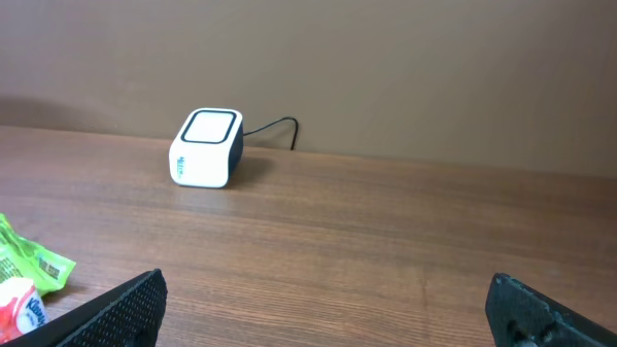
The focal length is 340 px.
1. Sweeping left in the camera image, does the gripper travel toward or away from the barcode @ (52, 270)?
toward
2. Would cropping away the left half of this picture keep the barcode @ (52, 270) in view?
no
